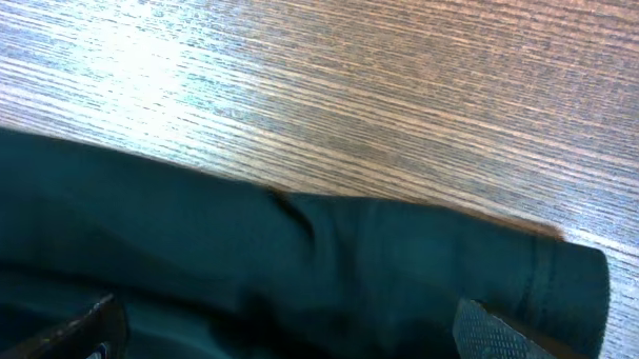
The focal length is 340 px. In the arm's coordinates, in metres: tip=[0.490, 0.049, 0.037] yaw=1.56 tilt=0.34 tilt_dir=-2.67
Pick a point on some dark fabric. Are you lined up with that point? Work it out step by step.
Dark fabric: at (277, 284)
Where the gripper would land: (317, 261)
Offset right in the picture ≈ -0.017 m
Offset up in the picture ≈ -0.011 m
Picture right, in the arm's axes = (cos(yaw), sin(yaw)) = (cos(1.56), sin(1.56)) = (0.011, 1.000)
Picture up, in the arm's axes = (-sin(yaw), cos(yaw)) = (-1.000, 0.011)
Move = offset right · picture right + offset up · picture up = -0.017 · (0.011, 1.000) + (-0.011) · (-1.000, 0.011) = (0.011, -0.017) m
New position = tip + move = (0.490, 0.049) + (0.011, -0.017) = (0.501, 0.032) m
Distance to move = √(0.011² + (-0.017)²) = 0.02025 m
Lined up (within 0.02 m)? 0.02025 ≥ 0.02, so no
